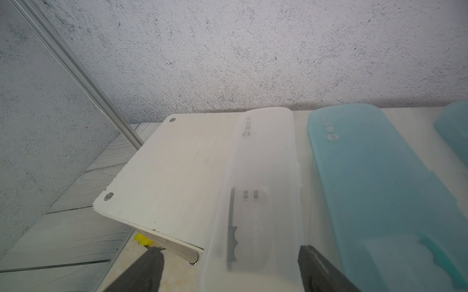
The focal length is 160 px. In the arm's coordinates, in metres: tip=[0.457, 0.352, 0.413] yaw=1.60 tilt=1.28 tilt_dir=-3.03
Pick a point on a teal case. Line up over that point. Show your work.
Teal case: at (389, 200)
Where the gripper would land: (247, 270)
Offset right in the image ~ 0.112 m
Offset up in the image ~ 0.035 m
Image right, in the arm's axes = (cos(yaw), sin(yaw)) = (cos(1.60), sin(1.60)) = (-0.029, 1.000)
Image up, in the arm's axes = (-sin(yaw), cos(yaw)) = (-1.000, -0.029)
Move = offset right * image right + offset up * image up = 0.112 * (-0.029, 1.000) + 0.035 * (-1.000, -0.029) = (-0.038, 0.111) m
Goal = tip + move = (0.457, 0.352) + (-0.038, 0.111) = (0.419, 0.463) m
Length of the move = sqrt((-0.038)**2 + 0.111**2) = 0.117 m
Lined up to begin with (within 0.02 m)? 0.117 >= 0.02, so no
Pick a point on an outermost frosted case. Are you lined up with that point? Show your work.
Outermost frosted case: at (256, 237)
Where the gripper would land: (247, 270)
Offset right in the image ~ 0.009 m
Offset up in the image ~ 0.022 m
Image right, in the arm's axes = (cos(yaw), sin(yaw)) = (cos(1.60), sin(1.60)) = (-0.029, 1.000)
Image up, in the arm's axes = (-sin(yaw), cos(yaw)) = (-1.000, -0.029)
Move = offset right * image right + offset up * image up = 0.009 * (-0.029, 1.000) + 0.022 * (-1.000, -0.029) = (-0.022, 0.008) m
Goal = tip + move = (0.457, 0.352) + (-0.022, 0.008) = (0.435, 0.360) m
Length of the move = sqrt((-0.022)**2 + 0.008**2) = 0.023 m
Lined up (within 0.02 m)? 0.023 >= 0.02, so no
